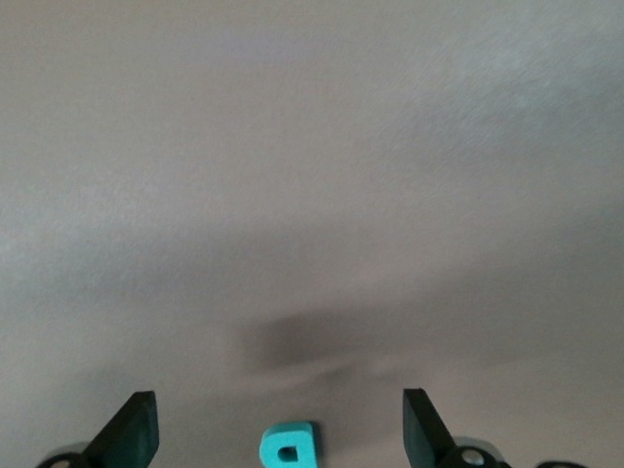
### What's the forward offset of the blue letter at pixel (288, 446) from the fingertips along the tool axis? In meters, please. No need to be exact. Return JSON.
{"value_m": 0.03}

### Is the gripper's aim off the blue letter at pixel (288, 446) by no more than 0.02 metres? Return JSON.
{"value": false}

